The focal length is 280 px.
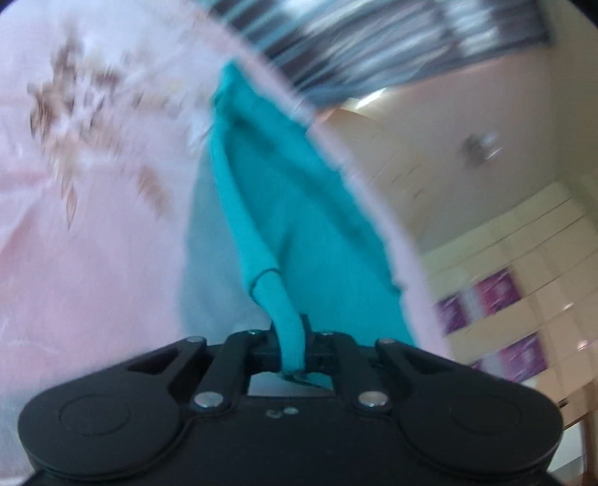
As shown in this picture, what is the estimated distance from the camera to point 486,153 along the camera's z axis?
1723 mm

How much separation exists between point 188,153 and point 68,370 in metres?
0.171

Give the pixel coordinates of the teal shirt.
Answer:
(299, 224)

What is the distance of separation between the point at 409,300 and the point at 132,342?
2.393 feet

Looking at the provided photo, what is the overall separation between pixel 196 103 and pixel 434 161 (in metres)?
2.182

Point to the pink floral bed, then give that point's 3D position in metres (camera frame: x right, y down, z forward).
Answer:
[93, 224], at (-0.094, -0.013, 0.106)

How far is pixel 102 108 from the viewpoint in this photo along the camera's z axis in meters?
0.130

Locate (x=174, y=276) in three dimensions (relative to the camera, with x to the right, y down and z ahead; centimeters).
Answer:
(-6.2, 1.2, 13.8)

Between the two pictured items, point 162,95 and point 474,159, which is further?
point 474,159

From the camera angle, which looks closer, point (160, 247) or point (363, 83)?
point (160, 247)

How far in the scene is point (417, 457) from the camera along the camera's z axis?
41 mm

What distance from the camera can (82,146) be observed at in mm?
110

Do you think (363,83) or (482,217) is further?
(482,217)

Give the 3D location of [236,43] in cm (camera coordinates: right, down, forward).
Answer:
(-12.4, -47.2, 48.0)

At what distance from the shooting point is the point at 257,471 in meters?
0.040

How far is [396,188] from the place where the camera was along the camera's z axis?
211.0cm

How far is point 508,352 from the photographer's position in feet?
5.710

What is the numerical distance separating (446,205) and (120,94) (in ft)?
8.696

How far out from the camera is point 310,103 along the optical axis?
1.555 metres
